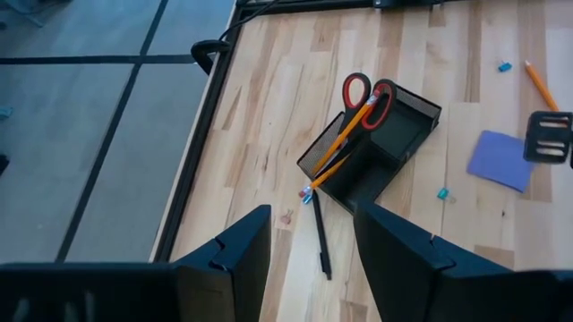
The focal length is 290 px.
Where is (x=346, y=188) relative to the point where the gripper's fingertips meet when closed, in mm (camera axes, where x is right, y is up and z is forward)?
(85, -22, 369)

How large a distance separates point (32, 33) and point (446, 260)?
3.67 metres

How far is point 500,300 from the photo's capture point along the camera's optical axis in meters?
0.04

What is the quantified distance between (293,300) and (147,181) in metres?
1.49

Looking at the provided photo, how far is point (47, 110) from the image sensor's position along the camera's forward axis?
2178 millimetres

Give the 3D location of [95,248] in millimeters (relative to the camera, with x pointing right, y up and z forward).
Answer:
(-1097, -482, 1630)

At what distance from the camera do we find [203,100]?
620mm

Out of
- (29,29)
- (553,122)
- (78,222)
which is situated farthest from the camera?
(29,29)

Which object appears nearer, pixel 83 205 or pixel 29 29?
pixel 83 205

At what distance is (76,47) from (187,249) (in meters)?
2.62

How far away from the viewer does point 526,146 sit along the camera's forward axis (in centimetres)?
30.8

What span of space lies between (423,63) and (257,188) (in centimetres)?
37.4

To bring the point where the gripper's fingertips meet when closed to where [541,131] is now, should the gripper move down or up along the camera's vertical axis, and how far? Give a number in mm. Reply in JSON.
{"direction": "up", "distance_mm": 52}

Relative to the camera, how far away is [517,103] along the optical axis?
0.45 m

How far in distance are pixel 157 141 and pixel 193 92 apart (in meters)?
0.38

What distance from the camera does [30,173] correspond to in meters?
2.00

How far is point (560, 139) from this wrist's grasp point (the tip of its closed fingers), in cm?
32.6

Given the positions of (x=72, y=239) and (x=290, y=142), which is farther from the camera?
(x=72, y=239)

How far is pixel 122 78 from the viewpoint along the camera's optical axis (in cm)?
205.2

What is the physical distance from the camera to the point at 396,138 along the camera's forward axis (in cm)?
47.8

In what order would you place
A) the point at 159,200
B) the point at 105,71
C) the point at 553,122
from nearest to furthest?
the point at 553,122
the point at 159,200
the point at 105,71

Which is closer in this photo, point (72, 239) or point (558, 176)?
point (558, 176)

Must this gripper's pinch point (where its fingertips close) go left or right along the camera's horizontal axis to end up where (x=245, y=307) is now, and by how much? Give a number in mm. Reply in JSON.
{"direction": "left", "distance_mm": 20}

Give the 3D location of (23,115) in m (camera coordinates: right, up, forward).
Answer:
(-2.073, 0.373, 2.246)

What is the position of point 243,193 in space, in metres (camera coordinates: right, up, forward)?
(-0.084, -0.056, 0.536)

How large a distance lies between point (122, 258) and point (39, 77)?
1.85 metres

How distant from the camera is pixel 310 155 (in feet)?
1.39
